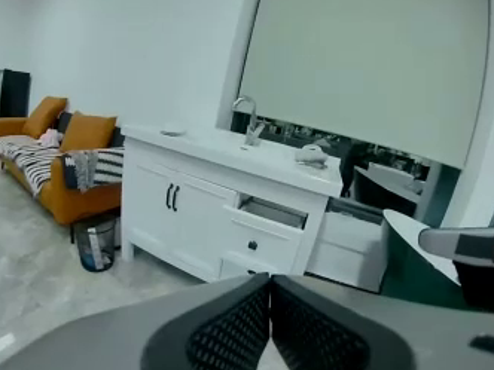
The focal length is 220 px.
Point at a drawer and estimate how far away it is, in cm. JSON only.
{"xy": [270, 242], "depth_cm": 74.6}
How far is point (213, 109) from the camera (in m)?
1.382
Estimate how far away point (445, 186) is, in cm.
145.0
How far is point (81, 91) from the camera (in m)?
1.784
